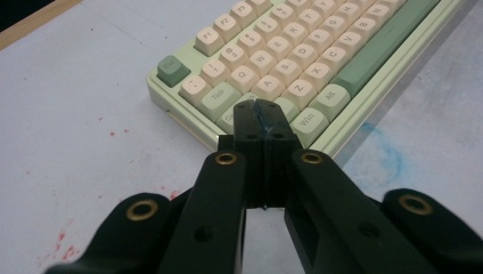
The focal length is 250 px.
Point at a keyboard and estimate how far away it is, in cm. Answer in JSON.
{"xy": [314, 55], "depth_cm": 17.4}
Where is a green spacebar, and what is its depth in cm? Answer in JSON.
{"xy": [359, 70], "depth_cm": 16.1}
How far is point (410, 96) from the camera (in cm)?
17.7
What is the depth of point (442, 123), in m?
0.16
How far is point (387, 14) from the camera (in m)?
0.18
